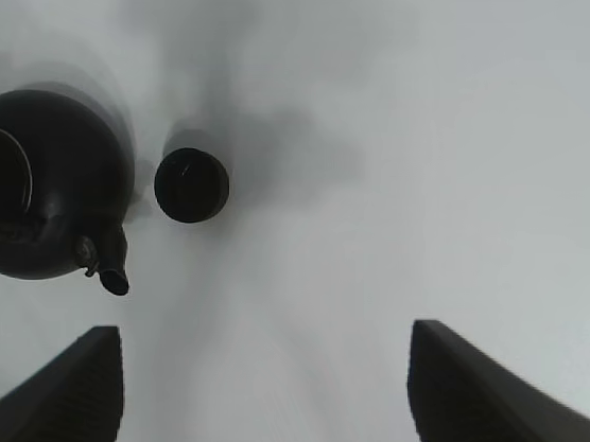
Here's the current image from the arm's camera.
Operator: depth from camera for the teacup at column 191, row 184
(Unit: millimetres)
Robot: It's roughly 385mm from the lens.
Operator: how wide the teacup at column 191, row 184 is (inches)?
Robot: Maybe 2.1in.
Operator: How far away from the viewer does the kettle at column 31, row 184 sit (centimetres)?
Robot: The kettle at column 31, row 184 sits about 33.9cm away.
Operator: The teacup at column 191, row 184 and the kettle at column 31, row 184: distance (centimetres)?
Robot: Straight line: 10.7cm.
